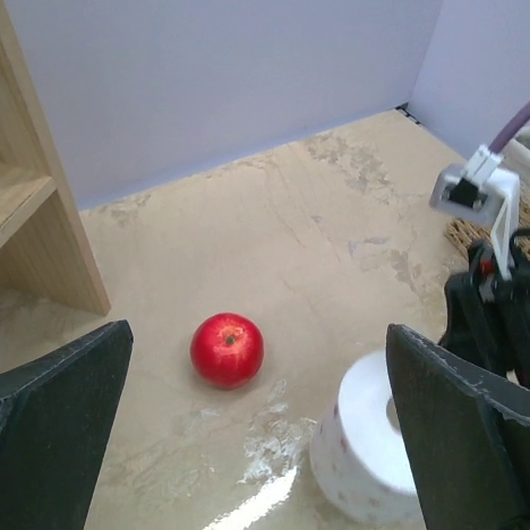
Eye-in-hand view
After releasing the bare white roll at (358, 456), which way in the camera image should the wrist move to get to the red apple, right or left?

left

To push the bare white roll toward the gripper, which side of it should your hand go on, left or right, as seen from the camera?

right

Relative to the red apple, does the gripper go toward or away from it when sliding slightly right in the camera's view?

away from

